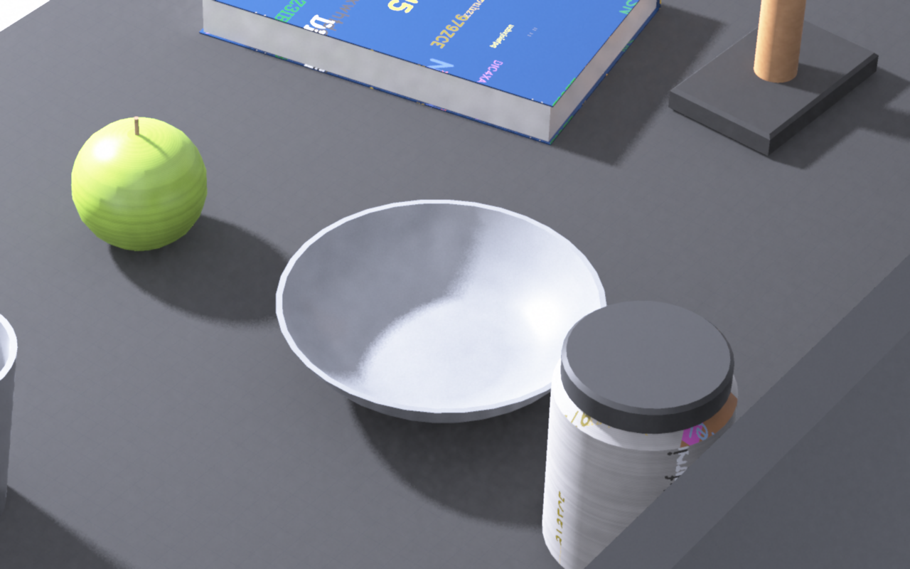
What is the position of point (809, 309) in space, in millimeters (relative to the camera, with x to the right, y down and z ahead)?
(181, 13, 1496)

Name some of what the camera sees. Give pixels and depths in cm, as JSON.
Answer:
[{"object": "bowl", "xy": [436, 308], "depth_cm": 148.2}]

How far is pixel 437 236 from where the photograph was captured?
1.496m

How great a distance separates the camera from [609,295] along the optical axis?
1.500 m

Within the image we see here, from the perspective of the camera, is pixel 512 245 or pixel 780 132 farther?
pixel 780 132

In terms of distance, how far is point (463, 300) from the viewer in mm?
1487

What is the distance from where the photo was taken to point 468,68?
1.604m

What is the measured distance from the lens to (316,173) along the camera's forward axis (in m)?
1.572

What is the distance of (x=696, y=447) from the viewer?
127.9cm

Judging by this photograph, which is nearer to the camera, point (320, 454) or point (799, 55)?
point (320, 454)

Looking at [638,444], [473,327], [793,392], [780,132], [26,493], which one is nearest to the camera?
[793,392]

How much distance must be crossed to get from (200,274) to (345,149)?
13.0 cm

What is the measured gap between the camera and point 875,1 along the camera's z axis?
171.4 centimetres

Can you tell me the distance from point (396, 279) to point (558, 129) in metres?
0.167

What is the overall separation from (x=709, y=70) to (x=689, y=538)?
0.789m

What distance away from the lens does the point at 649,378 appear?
50.32 inches

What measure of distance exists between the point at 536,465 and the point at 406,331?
11.2cm

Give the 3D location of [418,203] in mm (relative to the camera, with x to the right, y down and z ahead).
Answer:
(-19, -41, 1494)
